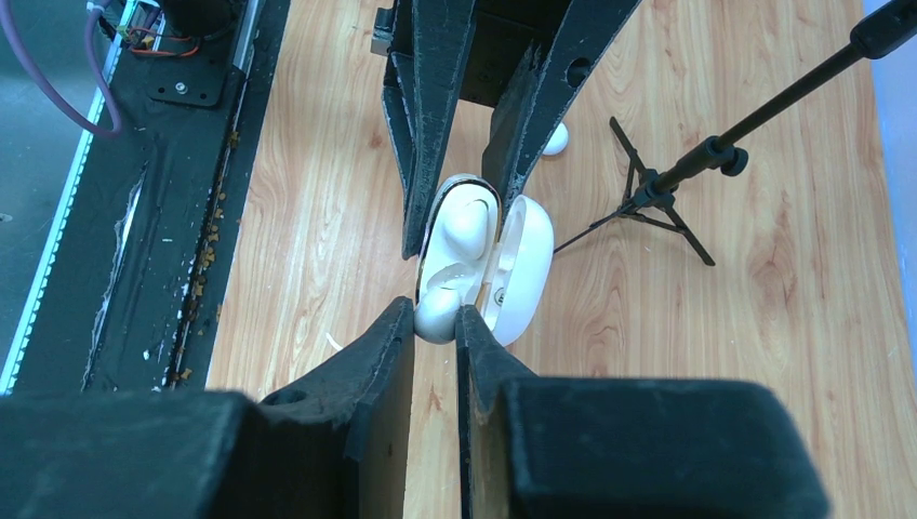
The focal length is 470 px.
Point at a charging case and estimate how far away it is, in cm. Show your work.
Pixel: (486, 262)
Edges: (421, 251), (545, 281)
Span in pixels = √((545 - 421)² + (281 - 251)²) = 128 px
Real span ≈ 4.2 cm
Distance from the camera = focal length × real span / span in pixels = 470 × 4.2 / 128 = 15.4 cm
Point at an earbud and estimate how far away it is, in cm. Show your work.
Pixel: (466, 218)
Edges: (466, 204), (466, 257)
Span in pixels = 257 - 204 = 53 px
Real span ≈ 1.7 cm
Distance from the camera = focal length × real span / span in pixels = 470 × 1.7 / 53 = 15.1 cm
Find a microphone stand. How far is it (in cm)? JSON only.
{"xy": [887, 27], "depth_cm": 21.5}
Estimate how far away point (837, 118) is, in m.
0.553
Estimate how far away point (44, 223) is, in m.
0.419
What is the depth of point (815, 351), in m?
0.479
